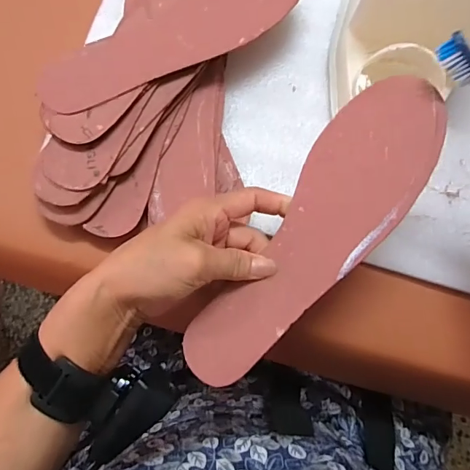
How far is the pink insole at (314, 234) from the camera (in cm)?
28.3
